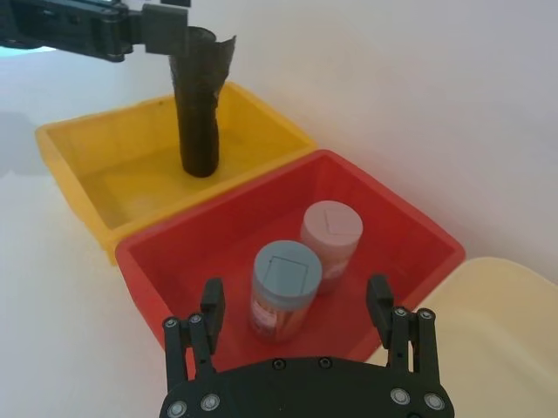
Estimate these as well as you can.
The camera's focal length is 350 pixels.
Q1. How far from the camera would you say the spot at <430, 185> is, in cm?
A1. 36.0 cm

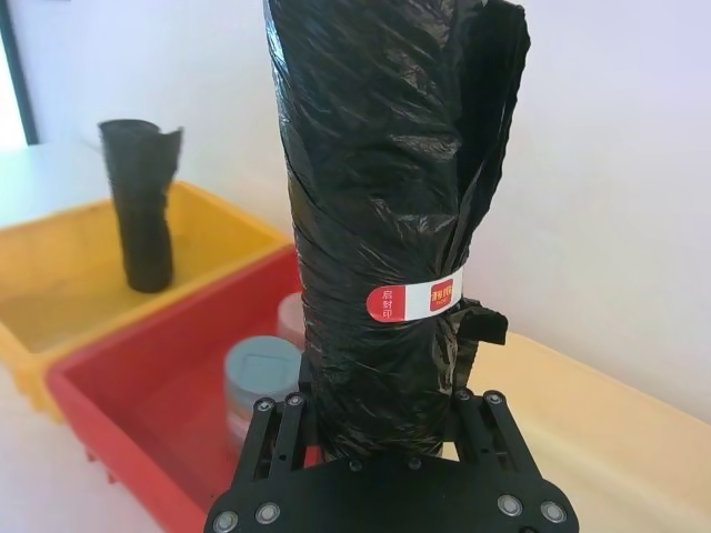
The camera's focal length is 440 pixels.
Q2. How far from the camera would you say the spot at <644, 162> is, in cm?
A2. 29.5 cm

